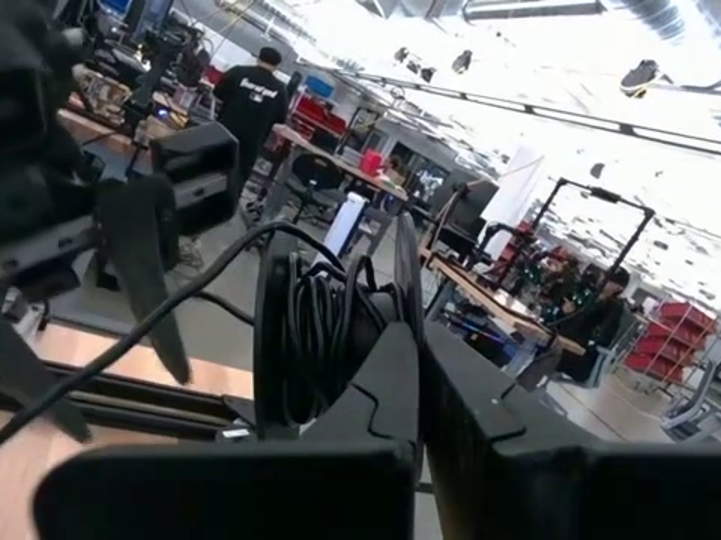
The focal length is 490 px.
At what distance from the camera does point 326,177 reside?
3.94 metres

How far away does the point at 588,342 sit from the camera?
3284 mm

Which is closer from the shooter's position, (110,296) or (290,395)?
(290,395)

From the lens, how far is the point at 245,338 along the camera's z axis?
9.206ft

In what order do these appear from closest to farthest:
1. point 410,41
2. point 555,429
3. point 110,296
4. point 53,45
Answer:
point 555,429
point 53,45
point 110,296
point 410,41

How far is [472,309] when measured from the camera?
11.619 feet

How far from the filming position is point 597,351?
10.790ft

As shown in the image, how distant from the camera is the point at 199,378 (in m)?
0.70

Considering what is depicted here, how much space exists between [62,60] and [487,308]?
3.04m

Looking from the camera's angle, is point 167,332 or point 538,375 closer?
point 167,332

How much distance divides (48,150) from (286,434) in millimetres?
141

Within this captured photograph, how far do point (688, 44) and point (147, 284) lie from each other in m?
3.68

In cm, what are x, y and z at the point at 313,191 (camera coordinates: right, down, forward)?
(-37.9, -63.7, 392.6)

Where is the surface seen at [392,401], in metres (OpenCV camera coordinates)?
(0.005, 0.019, 0.069)

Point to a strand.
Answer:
(158, 317)

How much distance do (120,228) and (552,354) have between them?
10.832ft

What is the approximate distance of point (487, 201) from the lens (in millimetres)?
3800

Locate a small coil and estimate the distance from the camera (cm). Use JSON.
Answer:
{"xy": [311, 330], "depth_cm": 13.1}

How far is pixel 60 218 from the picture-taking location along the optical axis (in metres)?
0.19
